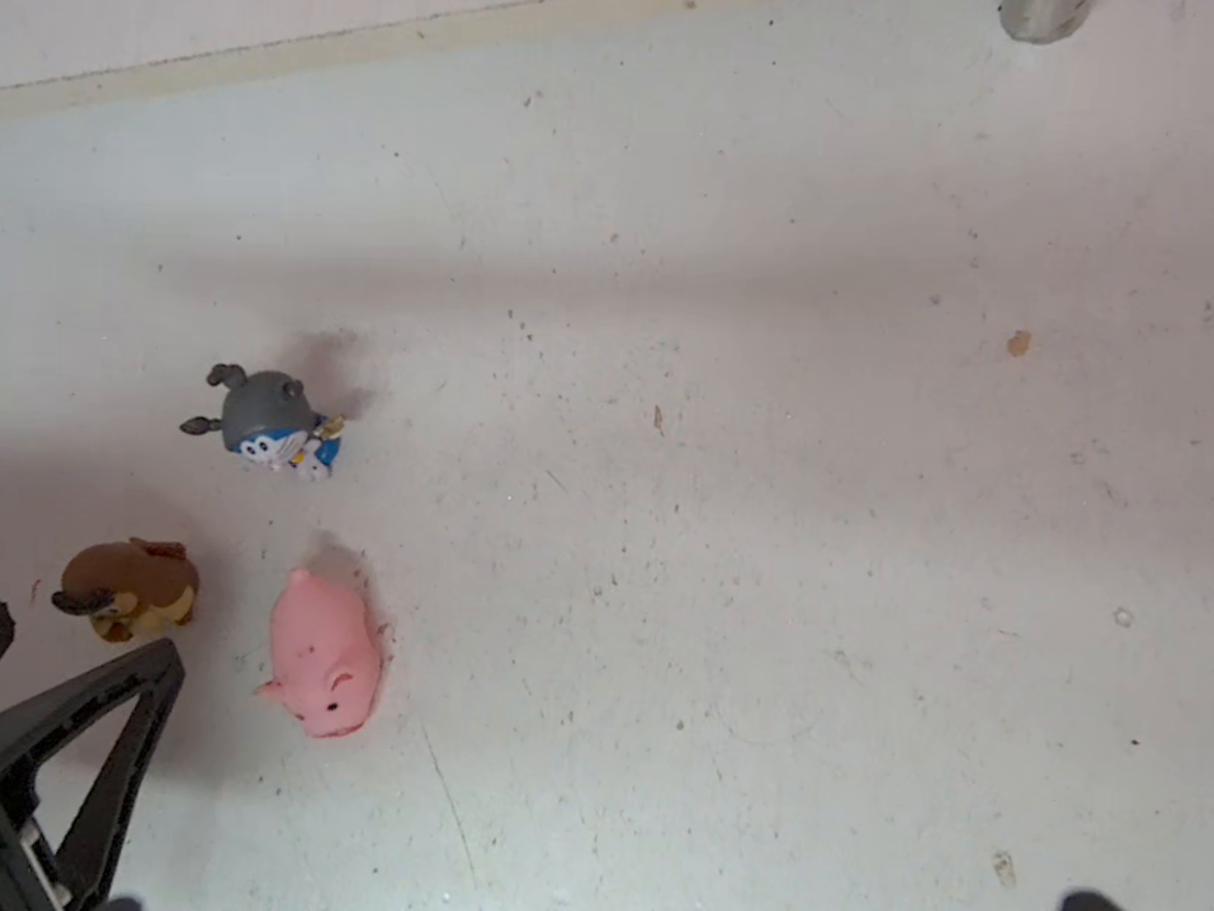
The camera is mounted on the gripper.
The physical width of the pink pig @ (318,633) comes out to 3.5 centimeters.
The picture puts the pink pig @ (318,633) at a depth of 30.0 centimeters.
